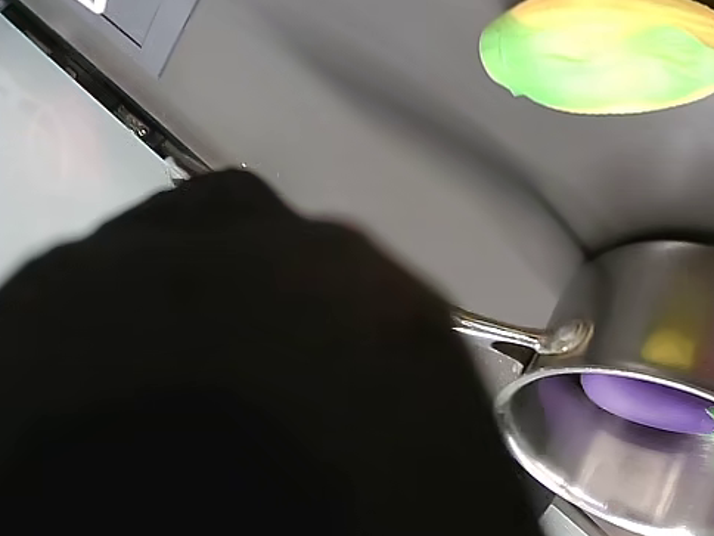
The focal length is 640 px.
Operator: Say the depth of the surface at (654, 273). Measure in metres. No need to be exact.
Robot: 0.29 metres
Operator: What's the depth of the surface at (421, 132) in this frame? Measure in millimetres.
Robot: 368 millimetres
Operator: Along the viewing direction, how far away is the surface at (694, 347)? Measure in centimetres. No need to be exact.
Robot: 25 centimetres
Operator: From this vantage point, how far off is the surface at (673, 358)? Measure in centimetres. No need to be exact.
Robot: 25 centimetres
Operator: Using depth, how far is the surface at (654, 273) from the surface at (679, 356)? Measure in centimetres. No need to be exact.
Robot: 6 centimetres
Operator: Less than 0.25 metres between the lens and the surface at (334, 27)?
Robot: No
